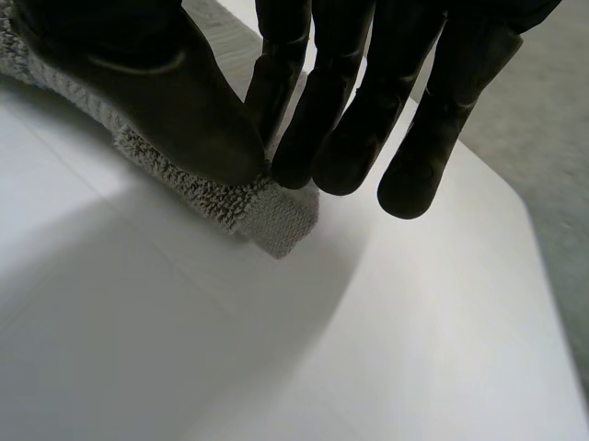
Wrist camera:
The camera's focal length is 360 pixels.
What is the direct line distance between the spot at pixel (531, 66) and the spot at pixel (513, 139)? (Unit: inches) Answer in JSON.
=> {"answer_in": 4.0}
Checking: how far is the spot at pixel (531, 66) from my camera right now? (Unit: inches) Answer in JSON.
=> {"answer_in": 19.6}
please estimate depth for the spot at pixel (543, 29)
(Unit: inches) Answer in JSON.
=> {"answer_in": 18.8}
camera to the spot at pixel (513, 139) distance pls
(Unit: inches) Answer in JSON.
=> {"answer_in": 21.4}
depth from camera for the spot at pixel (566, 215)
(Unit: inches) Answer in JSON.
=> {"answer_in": 21.9}
